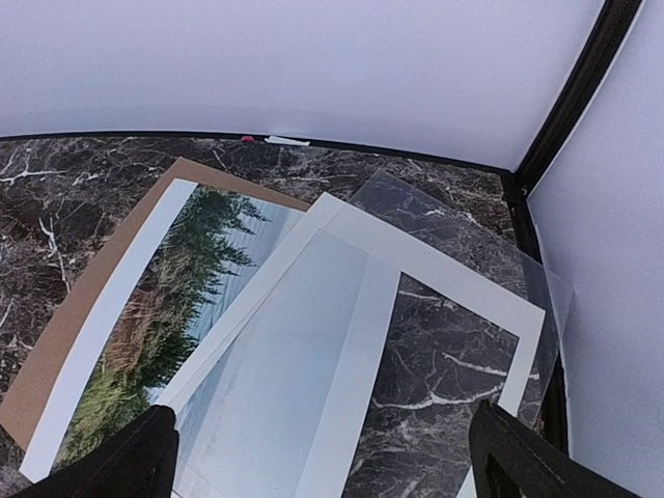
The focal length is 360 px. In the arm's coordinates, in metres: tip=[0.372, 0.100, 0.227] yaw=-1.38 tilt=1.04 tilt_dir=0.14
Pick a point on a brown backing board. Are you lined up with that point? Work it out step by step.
Brown backing board: pixel (86, 291)
Where the gripper would land if it went straight down: (305, 449)
Gap right in the image ≈ -0.250 m
Gap up in the image ≈ 0.141 m
Image right, in the arm's axes = (cos(yaw), sin(yaw)) = (cos(-1.38), sin(-1.38)) = (0.190, -0.982)
Image up, in the arm's axes = (-sin(yaw), cos(yaw)) = (0.982, 0.190)
Move = gap right · image right + gap up · image up = -0.250 · (0.190, -0.982) + 0.141 · (0.982, 0.190) = (0.091, 0.272) m
New position = tip + move = (0.372, 0.100) + (0.091, 0.272) = (0.463, 0.372) m
Length of the move = √(0.091² + 0.272²) = 0.287 m
Lined up (within 0.02 m)? 0.287 ≥ 0.02, so no
